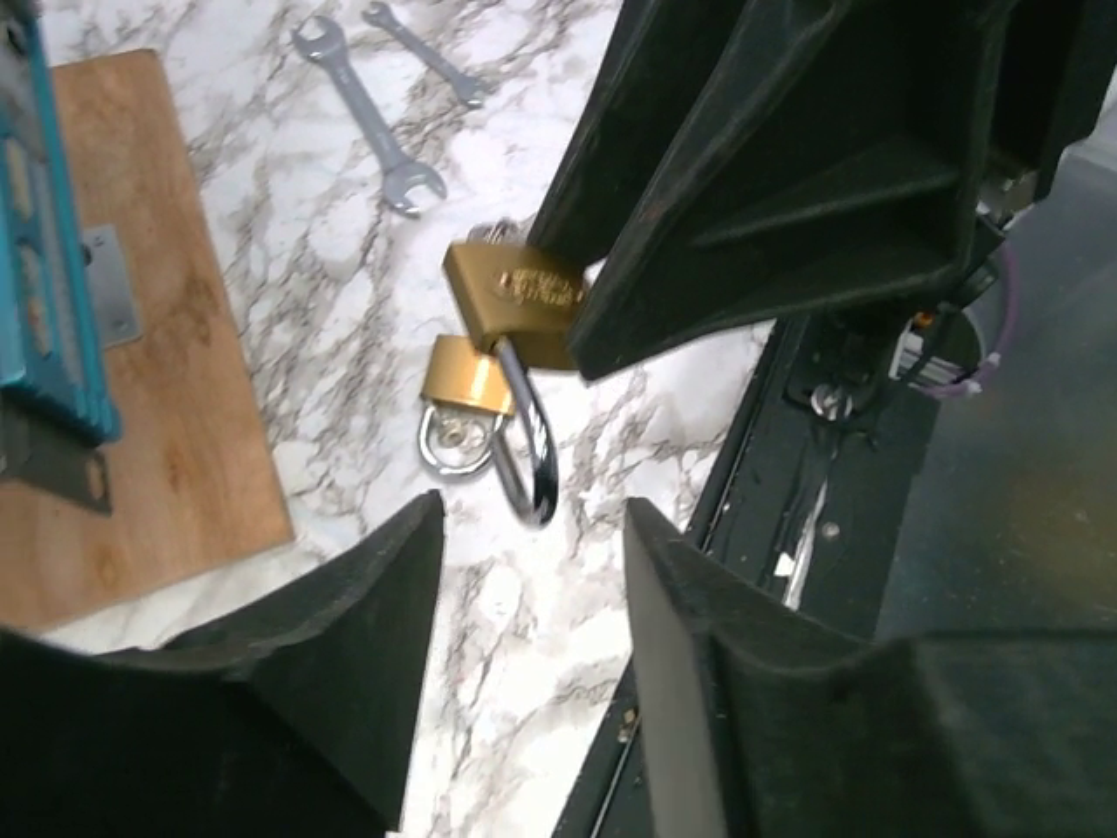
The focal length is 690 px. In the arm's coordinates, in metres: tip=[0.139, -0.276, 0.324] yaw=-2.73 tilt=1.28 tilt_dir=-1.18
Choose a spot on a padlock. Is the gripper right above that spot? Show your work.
Padlock: at (463, 384)
Going straight down, the gripper lands at: (511, 647)
Offset right in the picture ≈ -0.039 m
Offset up in the picture ≈ 0.170 m
Picture right, in the arm's axes = (cos(yaw), sin(yaw)) = (cos(-2.73), sin(-2.73)) = (-0.916, -0.400)
Picture up, in the arm's axes = (-sin(yaw), cos(yaw)) = (0.400, -0.916)
Move = offset right × picture right + offset up × picture up = -0.039 × (-0.916, -0.400) + 0.170 × (0.400, -0.916) = (0.104, -0.140) m
New position = tip + move = (0.139, -0.276) + (0.104, -0.140) = (0.243, -0.416) m
Length of the move = √(0.104² + (-0.140)²) = 0.174 m
Lined up (within 0.02 m)? 0.174 ≥ 0.02, so no
